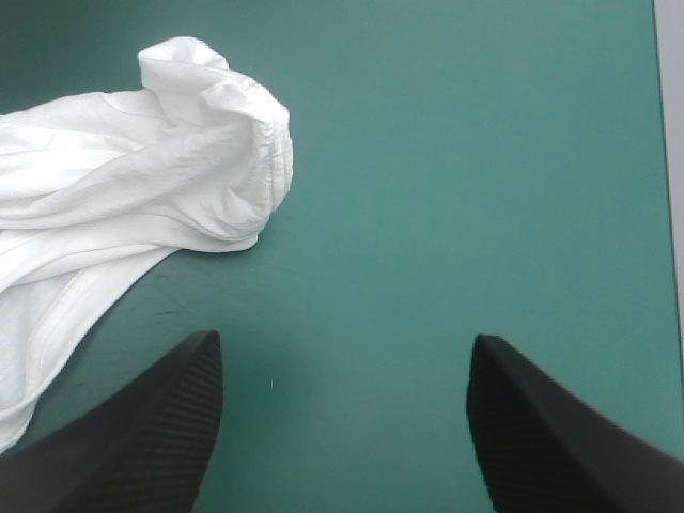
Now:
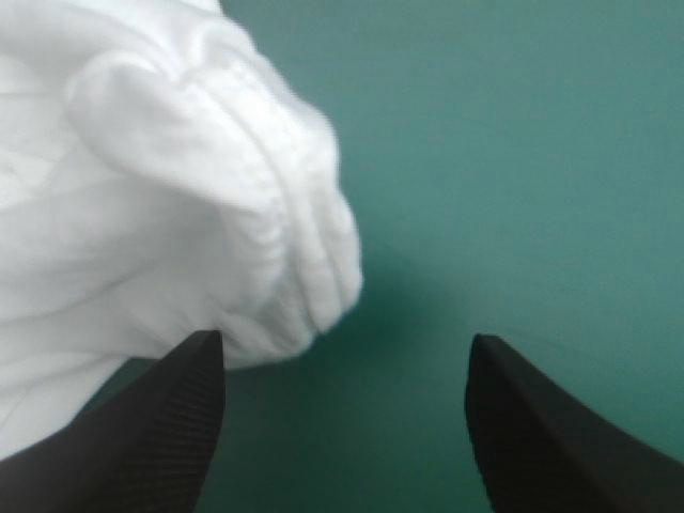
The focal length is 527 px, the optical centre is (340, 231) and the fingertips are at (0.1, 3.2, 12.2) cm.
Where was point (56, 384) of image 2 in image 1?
[127, 263]
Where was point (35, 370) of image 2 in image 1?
[120, 252]
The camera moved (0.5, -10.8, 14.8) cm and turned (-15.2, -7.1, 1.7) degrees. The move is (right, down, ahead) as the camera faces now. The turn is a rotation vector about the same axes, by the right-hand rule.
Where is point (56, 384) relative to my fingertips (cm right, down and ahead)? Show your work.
Same point in image 1: (127, 263)
Lens distortion: small
Corrected for the turn = (127, 263) rotated by (15.2, 7.1, -1.7) degrees = (196, 128)
Disparity in y = 128 - 384 = -256 px
Pixels from centre = 128 - 231 = -103 px
Depth = (focal length * move down - pixels from centre * move ahead) / disparity = (527 * (-10.8) - (-103) * 14.8) / (-256) = (-5691.6 - (-1524.4)) / (-256) = -4167.2 / (-256) = 16.3 cm
Right of the camera = (x - centre x) * depth / focal length = (56 - 340) * 16.3 / 527 = -8.8 cm
Down from the camera = (y - centre y) * depth / focal length = (384 - 231) * 16.3 / 527 = 4.7 cm
Offset = (right, down, depth) - fingertips = (-8.8, 4.7, 16.3) - (0.1, 3.2, 12.2) = (-8.9, 1.5, 4.1) cm
Between the fingers? no
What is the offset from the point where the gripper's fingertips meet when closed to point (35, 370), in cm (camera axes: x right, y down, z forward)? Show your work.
Same point in image 1: (120, 252)
Lens distortion: small
Corrected for the turn = (120, 252) rotated by (15.2, 7.1, -1.7) degrees = (188, 118)
Disparity in y = 118 - 370 = -252 px
Pixels from centre = 118 - 231 = -113 px
Depth = (focal length * move down - pixels from centre * move ahead) / disparity = (527 * (-10.8) - (-113) * 14.8) / (-252) = (-5691.6 - (-1672.4)) / (-252) = -4019.2 / (-252) = 15.9 cm
Right of the camera ~ -9.0 cm
Down from the camera ~ 4.2 cm
Offset = (right, down, depth) - fingertips = (-9.0, 4.2, 15.9) - (0.1, 3.2, 12.2) = (-9.1, 1.0, 3.7) cm
Between the fingers? no
